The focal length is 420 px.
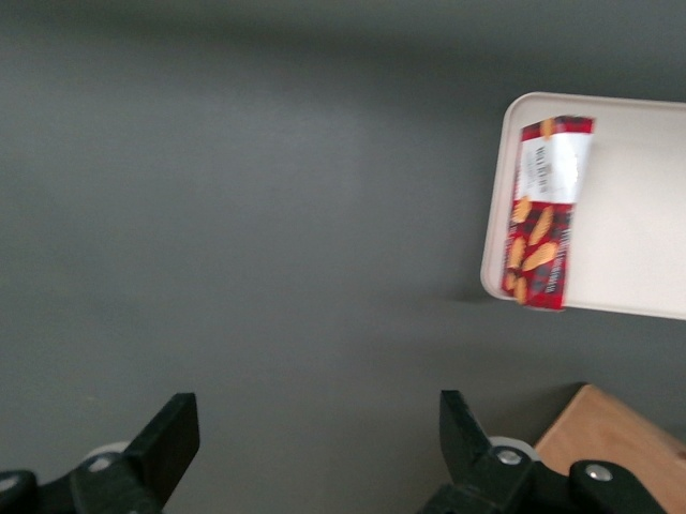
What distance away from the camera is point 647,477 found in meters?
0.419

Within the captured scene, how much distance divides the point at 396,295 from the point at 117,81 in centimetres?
48.5

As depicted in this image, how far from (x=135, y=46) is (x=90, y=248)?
294 millimetres

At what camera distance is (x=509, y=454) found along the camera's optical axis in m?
0.104

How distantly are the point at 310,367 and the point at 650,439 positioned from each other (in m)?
0.413

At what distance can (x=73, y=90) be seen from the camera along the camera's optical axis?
0.578 metres

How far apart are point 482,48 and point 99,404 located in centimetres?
76.1

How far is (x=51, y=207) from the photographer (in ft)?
2.000

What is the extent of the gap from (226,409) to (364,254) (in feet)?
1.053

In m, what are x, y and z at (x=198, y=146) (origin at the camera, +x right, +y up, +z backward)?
(-0.203, 0.161, -0.573)

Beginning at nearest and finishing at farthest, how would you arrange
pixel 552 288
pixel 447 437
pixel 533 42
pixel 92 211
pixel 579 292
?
pixel 447 437, pixel 552 288, pixel 533 42, pixel 579 292, pixel 92 211

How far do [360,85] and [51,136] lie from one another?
44.7 centimetres

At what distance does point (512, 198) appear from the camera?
539 millimetres

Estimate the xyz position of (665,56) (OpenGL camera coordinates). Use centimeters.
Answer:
(38.4, 24.9, -50.0)

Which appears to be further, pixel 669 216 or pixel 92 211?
pixel 92 211

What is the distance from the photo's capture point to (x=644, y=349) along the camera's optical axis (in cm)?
55.6

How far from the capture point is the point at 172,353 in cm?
62.8

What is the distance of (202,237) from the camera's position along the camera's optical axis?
0.593 m

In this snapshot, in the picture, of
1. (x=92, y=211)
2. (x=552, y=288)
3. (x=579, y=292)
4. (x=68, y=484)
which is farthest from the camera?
(x=92, y=211)

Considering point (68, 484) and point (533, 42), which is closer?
point (68, 484)

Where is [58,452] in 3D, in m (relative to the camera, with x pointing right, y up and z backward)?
(-0.471, -0.311, -0.678)

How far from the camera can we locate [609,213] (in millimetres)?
533
